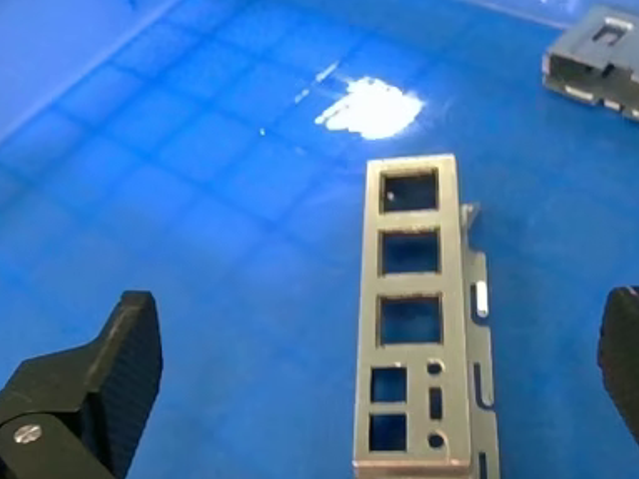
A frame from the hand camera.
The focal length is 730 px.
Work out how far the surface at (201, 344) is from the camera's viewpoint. 21.5 centimetres
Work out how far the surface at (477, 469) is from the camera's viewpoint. 16.4 centimetres
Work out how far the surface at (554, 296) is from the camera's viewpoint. 20.6 centimetres
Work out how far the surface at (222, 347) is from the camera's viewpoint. 21.3 centimetres
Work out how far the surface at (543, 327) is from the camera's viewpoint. 20.0 centimetres
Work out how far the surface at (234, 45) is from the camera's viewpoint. 30.0 centimetres
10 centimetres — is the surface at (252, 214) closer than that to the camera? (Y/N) N
